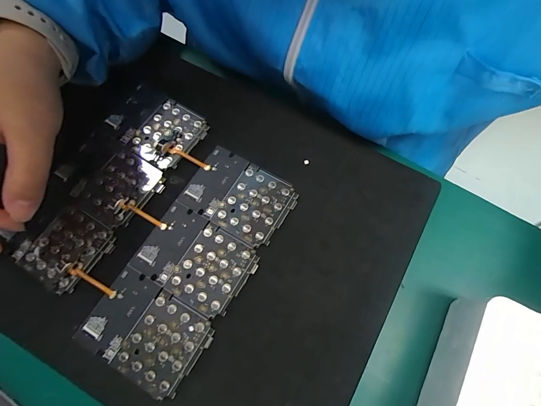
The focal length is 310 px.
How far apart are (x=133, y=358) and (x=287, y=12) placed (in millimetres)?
247

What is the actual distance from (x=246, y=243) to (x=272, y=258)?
0.88 inches

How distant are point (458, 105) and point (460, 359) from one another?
0.498ft

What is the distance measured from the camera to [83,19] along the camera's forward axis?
0.228m

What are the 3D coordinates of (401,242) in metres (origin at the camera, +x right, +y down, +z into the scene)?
(0.099, 0.030, 0.220)

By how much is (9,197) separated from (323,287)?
0.653 feet

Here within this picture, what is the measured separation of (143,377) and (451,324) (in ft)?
0.665

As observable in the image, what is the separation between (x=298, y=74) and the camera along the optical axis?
220mm

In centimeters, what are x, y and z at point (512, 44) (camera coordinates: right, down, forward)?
(12.9, -8.4, 14.9)

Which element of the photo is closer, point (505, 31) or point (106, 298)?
point (505, 31)

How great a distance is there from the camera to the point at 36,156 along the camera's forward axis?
0.198 m

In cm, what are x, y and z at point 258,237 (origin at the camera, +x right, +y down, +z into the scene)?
(-0.8, 2.5, 22.9)

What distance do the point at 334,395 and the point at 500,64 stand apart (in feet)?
0.727

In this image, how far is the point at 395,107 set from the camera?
198 millimetres

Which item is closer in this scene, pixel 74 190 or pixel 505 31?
pixel 505 31

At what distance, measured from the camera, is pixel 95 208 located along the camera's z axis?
248 mm

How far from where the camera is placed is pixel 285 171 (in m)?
0.254

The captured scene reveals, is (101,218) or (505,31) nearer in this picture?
(505,31)

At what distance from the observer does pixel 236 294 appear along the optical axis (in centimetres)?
21.7

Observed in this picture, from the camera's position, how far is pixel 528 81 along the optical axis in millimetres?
152

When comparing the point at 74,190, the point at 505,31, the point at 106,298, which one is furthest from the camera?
the point at 74,190

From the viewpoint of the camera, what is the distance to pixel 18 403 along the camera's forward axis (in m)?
0.224

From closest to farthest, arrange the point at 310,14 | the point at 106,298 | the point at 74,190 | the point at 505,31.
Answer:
the point at 505,31 → the point at 310,14 → the point at 106,298 → the point at 74,190
